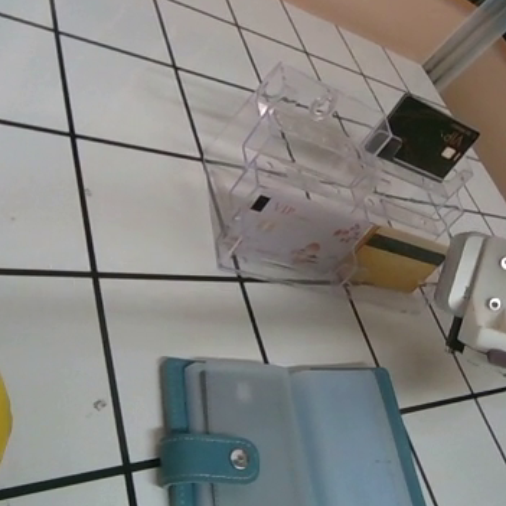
### What does the black VIP card measure across?
The span of the black VIP card from edge to edge is 0.051 m.

### The black VIP card or the card holder, which one's closer?
Measured from the camera, the closer of the card holder and the black VIP card is the card holder.

